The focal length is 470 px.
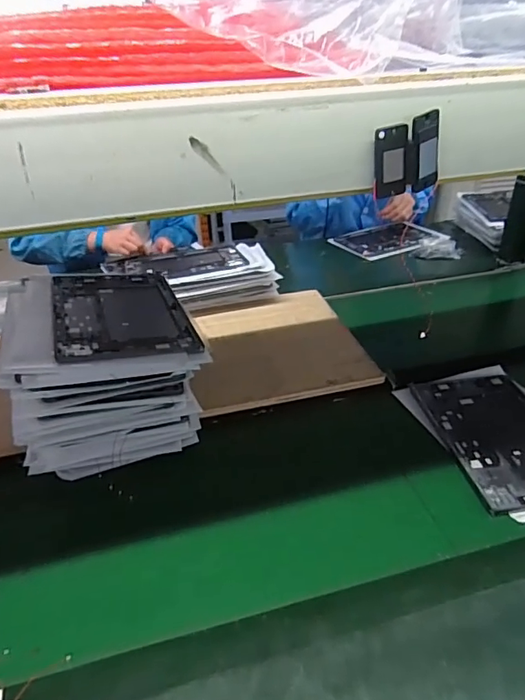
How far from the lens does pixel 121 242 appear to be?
1.284 m

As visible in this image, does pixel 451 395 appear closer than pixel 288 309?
Yes

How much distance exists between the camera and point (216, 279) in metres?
0.956

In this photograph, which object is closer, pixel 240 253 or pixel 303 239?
pixel 240 253

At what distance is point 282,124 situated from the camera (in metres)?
0.238

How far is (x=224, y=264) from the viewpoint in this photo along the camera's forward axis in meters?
1.015

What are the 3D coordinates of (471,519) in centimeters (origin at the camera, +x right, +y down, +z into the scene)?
(24.9, 20.2, 56.7)

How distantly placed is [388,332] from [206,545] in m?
0.551

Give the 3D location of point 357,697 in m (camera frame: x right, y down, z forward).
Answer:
(0.083, 0.304, 0.415)

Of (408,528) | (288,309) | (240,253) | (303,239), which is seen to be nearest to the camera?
(408,528)

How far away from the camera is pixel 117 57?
30.0cm

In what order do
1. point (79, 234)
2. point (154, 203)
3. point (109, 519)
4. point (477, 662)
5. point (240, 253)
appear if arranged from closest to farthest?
point (154, 203) < point (477, 662) < point (109, 519) < point (240, 253) < point (79, 234)

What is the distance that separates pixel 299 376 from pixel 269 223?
85.74 inches

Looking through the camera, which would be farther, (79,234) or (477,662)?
(79,234)

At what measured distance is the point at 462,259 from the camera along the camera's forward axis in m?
1.174

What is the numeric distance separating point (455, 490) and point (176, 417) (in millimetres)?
369

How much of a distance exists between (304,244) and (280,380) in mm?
839

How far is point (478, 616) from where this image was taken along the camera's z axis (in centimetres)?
46.3

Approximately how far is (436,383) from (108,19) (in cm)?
65.3

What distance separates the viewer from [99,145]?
0.219 meters

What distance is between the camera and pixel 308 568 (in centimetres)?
55.9

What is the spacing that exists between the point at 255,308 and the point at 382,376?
321mm

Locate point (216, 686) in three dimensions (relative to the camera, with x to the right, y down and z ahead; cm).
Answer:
(-4.1, 30.1, 42.4)
